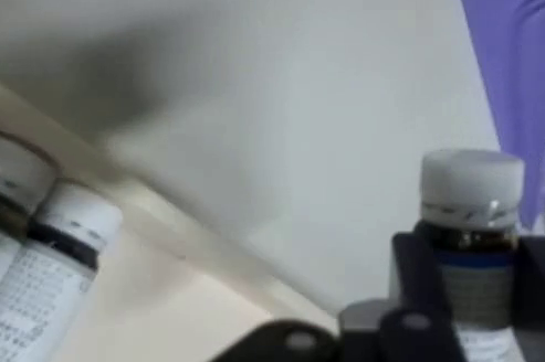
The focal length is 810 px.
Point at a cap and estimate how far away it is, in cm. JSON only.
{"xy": [472, 177], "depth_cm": 16.8}
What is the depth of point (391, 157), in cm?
35.2
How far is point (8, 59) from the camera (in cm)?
22.9
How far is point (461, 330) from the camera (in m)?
0.17
